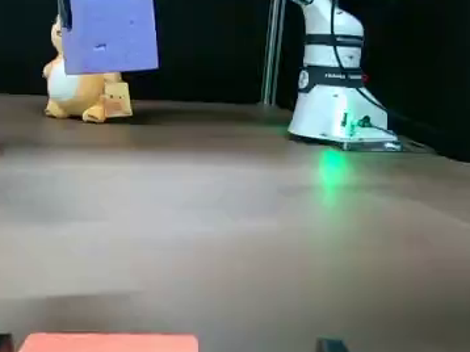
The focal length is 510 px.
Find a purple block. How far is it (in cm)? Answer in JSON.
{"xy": [112, 37], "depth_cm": 36.2}
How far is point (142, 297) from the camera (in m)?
0.340
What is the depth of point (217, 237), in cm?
46.3
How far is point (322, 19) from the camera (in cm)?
96.2
